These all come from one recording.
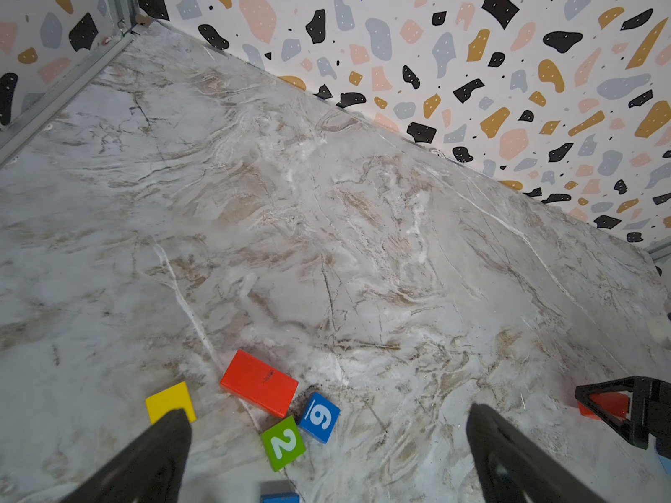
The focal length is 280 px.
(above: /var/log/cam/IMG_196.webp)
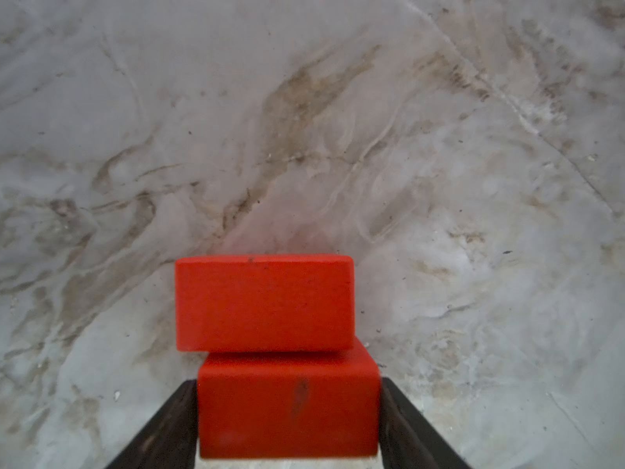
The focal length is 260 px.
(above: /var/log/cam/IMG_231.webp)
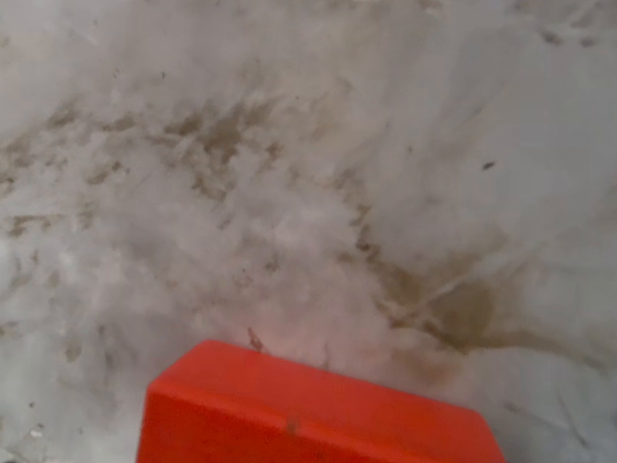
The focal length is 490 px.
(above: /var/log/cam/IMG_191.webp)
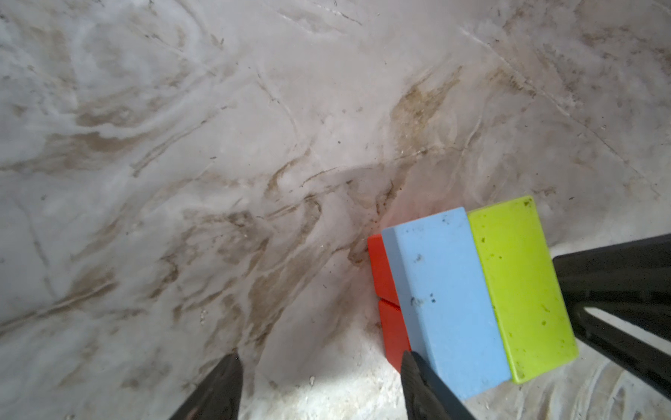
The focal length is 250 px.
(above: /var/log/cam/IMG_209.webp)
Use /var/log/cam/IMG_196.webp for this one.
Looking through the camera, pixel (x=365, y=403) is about 29 cm away.
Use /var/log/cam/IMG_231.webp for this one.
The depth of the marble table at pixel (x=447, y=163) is 12 cm.
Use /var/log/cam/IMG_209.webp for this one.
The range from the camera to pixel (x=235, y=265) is 12 cm.
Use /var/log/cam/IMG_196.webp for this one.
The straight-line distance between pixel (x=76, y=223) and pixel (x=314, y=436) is 29 cm.
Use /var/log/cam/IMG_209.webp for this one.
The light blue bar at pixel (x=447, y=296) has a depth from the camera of 9 cm.
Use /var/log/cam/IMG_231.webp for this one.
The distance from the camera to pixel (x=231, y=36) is 12 cm.
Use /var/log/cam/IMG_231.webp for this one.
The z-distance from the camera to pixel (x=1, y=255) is 10 cm.
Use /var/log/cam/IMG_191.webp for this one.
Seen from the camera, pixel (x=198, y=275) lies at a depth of 11 cm.
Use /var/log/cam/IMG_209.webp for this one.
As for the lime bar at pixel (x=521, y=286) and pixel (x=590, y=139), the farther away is pixel (x=590, y=139).
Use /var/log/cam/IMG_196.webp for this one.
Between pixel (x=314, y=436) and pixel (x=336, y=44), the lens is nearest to pixel (x=314, y=436).
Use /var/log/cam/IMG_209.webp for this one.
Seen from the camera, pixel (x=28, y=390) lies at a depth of 10 cm.
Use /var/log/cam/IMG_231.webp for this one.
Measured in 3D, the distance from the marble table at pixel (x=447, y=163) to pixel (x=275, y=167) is 8 cm.
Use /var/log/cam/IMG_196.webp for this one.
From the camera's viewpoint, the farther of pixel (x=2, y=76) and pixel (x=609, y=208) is pixel (x=609, y=208).
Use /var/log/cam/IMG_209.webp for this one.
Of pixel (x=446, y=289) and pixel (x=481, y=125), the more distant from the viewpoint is pixel (x=481, y=125).
